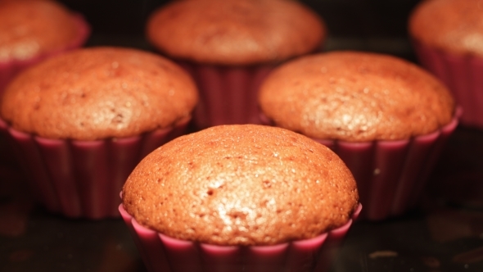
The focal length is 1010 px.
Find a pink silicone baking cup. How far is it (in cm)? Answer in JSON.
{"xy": [390, 169], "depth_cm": 35.2}
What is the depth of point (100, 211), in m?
0.36
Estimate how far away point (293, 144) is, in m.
0.30
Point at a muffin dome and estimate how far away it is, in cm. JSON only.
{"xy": [241, 187], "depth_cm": 28.6}
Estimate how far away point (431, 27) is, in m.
0.43
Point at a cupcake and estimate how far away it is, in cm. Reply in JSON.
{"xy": [367, 120], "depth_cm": 34.2}
